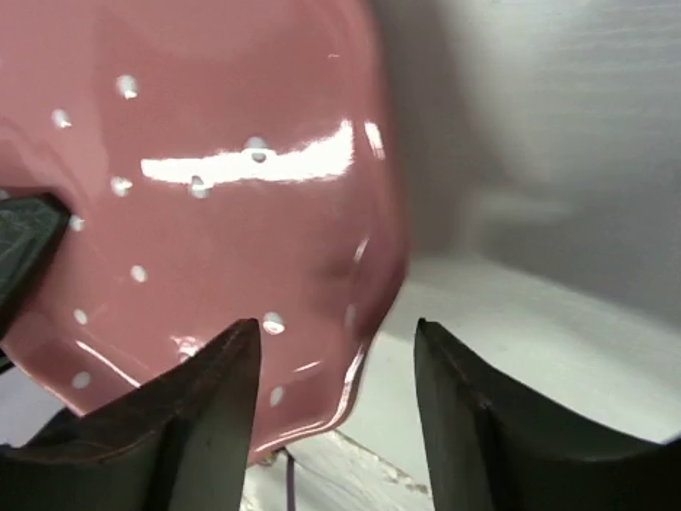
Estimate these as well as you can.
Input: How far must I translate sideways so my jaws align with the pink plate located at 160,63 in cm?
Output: 4.6 to the left
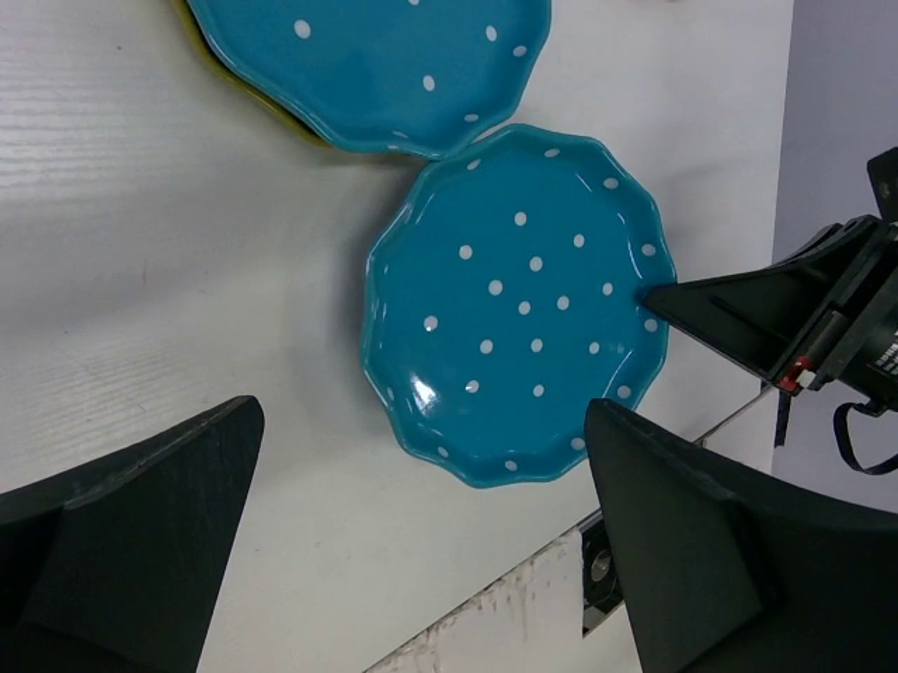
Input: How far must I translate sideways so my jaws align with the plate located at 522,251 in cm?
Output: 4.8 to the right
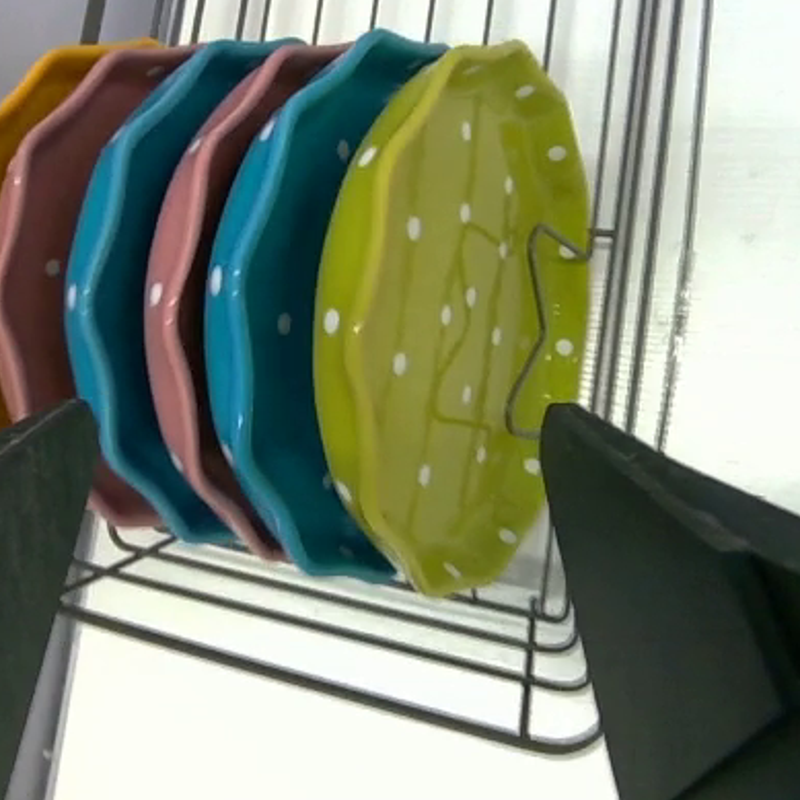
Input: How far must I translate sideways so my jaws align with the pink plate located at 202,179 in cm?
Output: 3.7 to the left
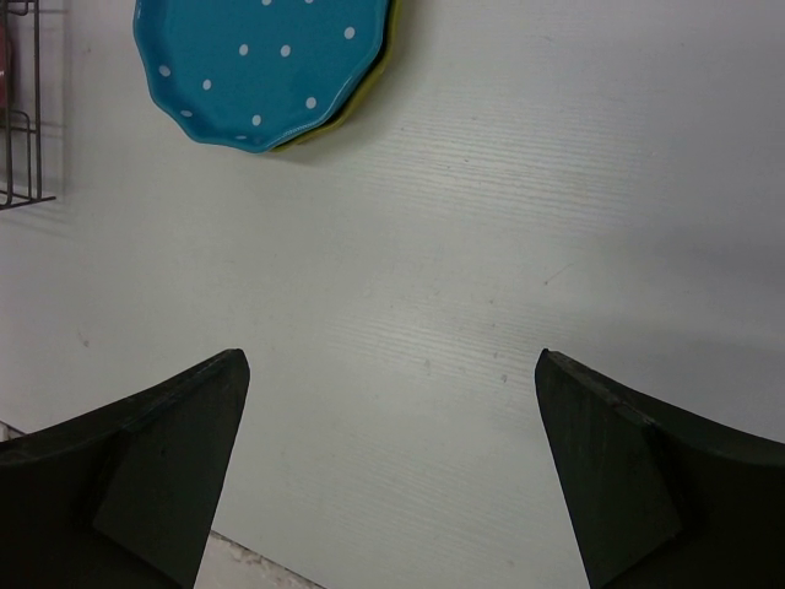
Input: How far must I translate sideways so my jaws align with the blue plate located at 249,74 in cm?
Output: 9.5 to the left
